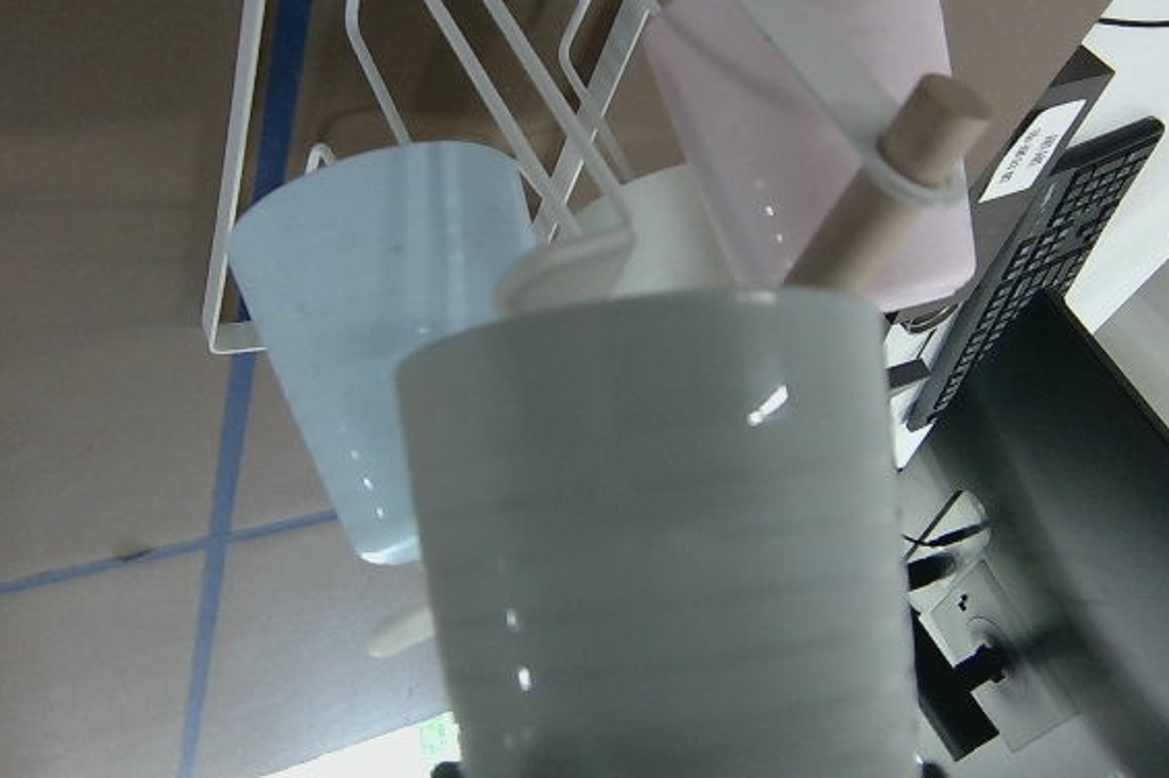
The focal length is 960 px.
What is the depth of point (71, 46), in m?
0.26
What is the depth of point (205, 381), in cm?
38.8
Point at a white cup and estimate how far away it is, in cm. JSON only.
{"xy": [654, 479], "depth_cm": 9.8}
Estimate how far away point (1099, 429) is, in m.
0.61
